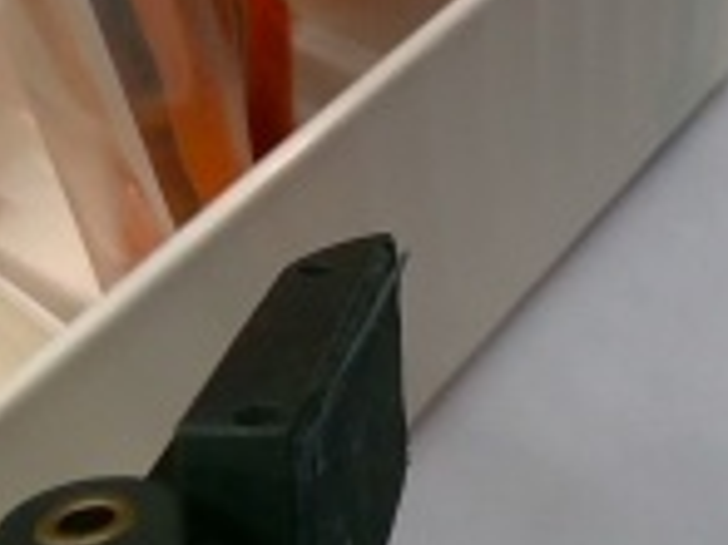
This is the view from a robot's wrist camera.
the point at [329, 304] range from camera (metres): 0.087
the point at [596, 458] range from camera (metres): 0.204
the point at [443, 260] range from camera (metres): 0.185
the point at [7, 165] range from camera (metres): 0.276
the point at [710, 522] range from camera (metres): 0.191
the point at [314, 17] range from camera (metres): 0.298
